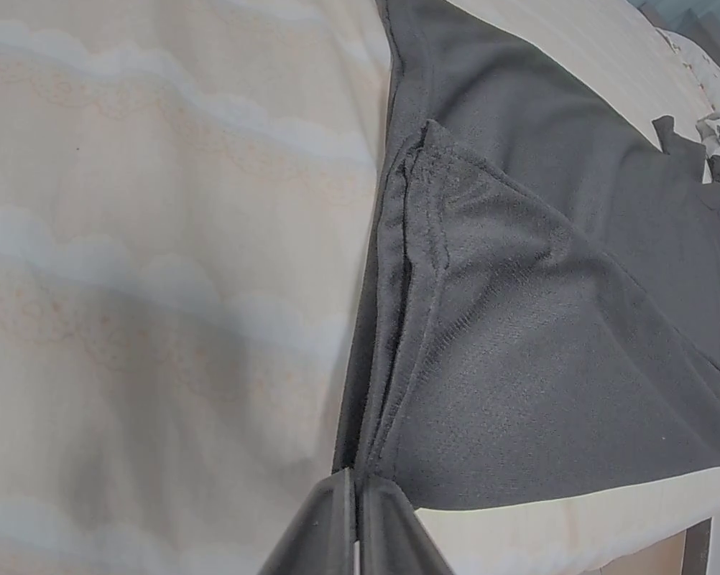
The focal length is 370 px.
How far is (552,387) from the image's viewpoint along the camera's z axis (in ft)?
0.484

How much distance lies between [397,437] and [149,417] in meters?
0.074

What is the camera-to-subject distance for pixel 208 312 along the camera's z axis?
10.5 cm

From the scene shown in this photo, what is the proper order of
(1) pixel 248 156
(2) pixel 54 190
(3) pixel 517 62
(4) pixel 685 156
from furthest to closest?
(4) pixel 685 156, (3) pixel 517 62, (1) pixel 248 156, (2) pixel 54 190

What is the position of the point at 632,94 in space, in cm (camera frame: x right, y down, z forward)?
(36.8, -26.1, 40.0)

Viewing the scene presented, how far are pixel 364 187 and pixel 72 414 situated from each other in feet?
0.412

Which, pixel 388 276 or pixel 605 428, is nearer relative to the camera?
pixel 388 276

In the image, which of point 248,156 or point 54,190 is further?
point 248,156

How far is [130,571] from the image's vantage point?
0.080 meters

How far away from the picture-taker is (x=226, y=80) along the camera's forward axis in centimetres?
13.4

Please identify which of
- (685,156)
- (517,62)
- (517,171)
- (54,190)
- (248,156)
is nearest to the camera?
(54,190)

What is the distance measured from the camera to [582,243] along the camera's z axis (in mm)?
170

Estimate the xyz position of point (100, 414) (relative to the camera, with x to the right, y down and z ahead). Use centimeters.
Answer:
(-6.9, 3.4, 8.4)

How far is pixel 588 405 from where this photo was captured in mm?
155

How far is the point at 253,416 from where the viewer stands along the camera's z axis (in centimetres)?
10.2

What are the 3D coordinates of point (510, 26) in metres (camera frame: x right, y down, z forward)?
(0.134, -0.232, 0.276)

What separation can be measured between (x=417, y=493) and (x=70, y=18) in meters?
0.230

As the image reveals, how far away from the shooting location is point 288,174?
133 millimetres

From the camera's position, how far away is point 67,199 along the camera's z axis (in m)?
0.094

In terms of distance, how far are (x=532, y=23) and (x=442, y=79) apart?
24.8 cm

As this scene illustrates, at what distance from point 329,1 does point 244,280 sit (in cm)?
17.1

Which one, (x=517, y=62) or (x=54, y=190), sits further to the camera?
(x=517, y=62)

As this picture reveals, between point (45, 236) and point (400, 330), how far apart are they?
114 millimetres
